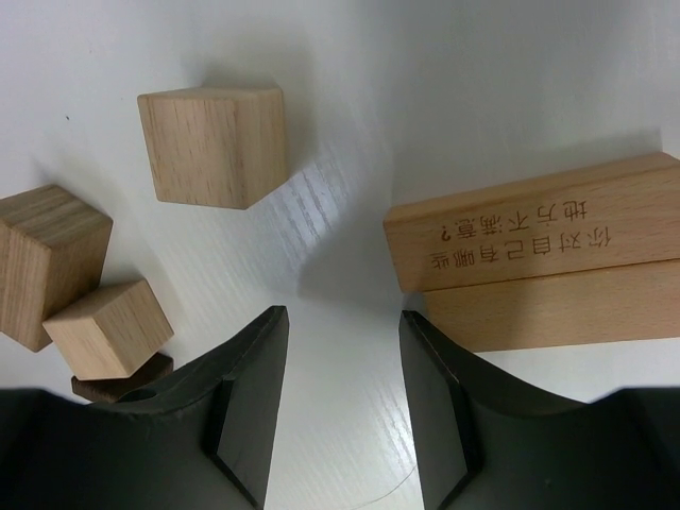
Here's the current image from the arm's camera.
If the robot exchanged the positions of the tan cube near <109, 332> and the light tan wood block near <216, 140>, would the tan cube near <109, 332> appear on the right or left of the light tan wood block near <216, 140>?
right
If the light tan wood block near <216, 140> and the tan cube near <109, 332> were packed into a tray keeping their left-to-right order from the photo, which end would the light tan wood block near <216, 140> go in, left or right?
right
